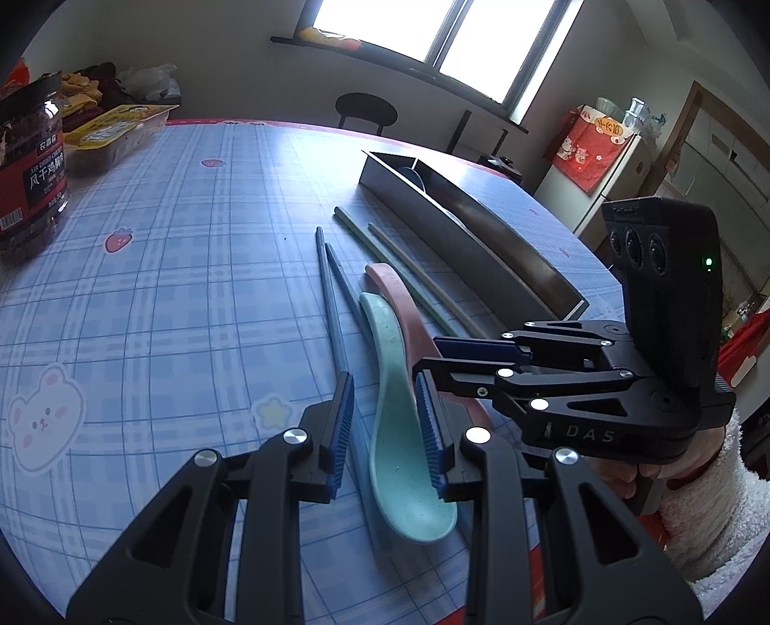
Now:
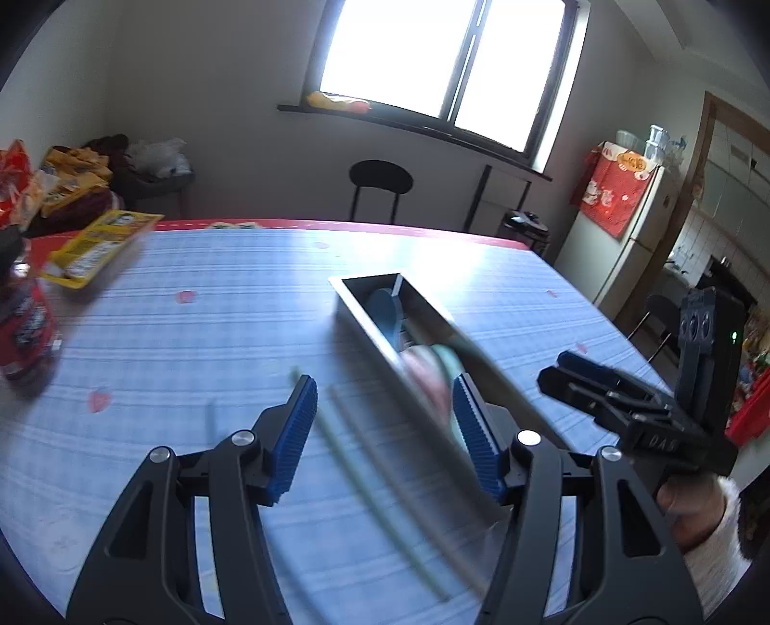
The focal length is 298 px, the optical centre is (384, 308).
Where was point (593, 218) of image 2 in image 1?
[565, 172]
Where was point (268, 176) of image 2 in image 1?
[254, 104]
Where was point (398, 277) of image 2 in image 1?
[415, 160]
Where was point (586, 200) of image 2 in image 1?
[560, 155]
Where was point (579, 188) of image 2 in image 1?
[553, 144]
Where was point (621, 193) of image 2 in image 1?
[595, 153]
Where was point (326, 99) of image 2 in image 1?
[319, 35]
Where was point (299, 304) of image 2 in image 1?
[324, 173]
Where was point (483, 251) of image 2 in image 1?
[469, 170]
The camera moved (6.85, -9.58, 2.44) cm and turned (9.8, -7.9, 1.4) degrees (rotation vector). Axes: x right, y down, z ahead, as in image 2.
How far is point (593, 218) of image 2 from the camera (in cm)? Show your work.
Match in image 1: (565, 172)
Lens distortion: too large to triangulate
Depth by eye ≈ 146.0 cm
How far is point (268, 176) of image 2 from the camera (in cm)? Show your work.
Match in image 1: (254, 104)
Lens distortion: too large to triangulate
Depth by eye ≈ 103.0 cm
